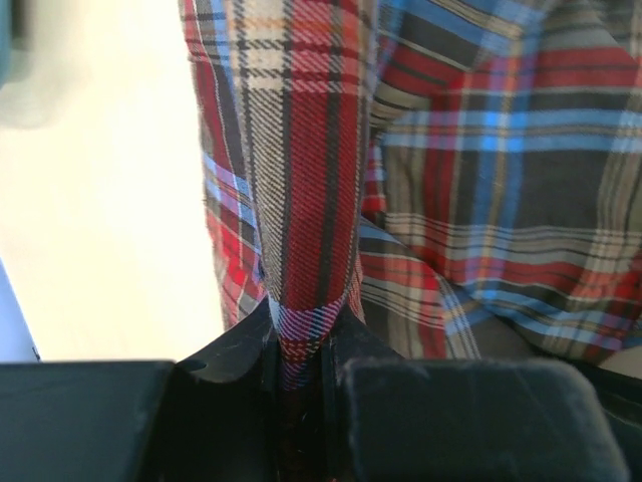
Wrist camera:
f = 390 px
Q1. Of the point at (299, 277) and the point at (529, 76), which is a longer way from the camera? Use a full sentence.
A1. Between the point at (299, 277) and the point at (529, 76), the object deeper in the scene is the point at (529, 76).

Q2. Verify: the point at (167, 337) has smaller depth from the camera than the point at (185, 74). Write 1 for yes and 0 for no.
A2. 0

Q3. What's the distance to the point at (164, 261) from the camera position in m? Roughly is fine. Use a full sentence.
A3. Judging by eye, the point at (164, 261) is 0.35 metres from the camera.

Q4. Report the point-to-point distance between the point at (421, 104) and the point at (435, 225). (Unit: m) Roughly is fine. Use a full sentence.
A4. The segment joining the point at (421, 104) and the point at (435, 225) has a length of 0.07 metres.

Q5. What's the depth to the point at (421, 104) in m? Roughly is fine. Use a full sentence.
A5. The range from the camera to the point at (421, 104) is 0.21 metres.

Q6. Report the depth value at the point at (435, 225). (Unit: m) Roughly is fine. Use a full sentence.
A6. Seen from the camera, the point at (435, 225) lies at a depth of 0.23 metres.

